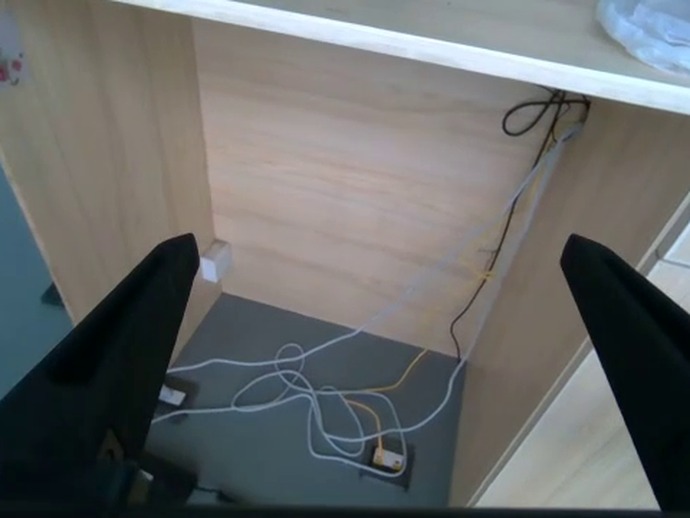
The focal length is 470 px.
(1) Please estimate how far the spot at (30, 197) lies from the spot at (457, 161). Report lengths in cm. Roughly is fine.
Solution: 69 centimetres
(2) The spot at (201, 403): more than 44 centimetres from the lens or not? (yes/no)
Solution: yes
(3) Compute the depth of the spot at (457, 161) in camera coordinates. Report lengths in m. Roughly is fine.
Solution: 0.88 metres
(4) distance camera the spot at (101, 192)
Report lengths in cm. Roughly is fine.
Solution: 71 centimetres
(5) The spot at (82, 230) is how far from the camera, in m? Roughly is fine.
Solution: 0.69 metres
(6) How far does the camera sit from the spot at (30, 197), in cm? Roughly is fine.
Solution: 58 centimetres
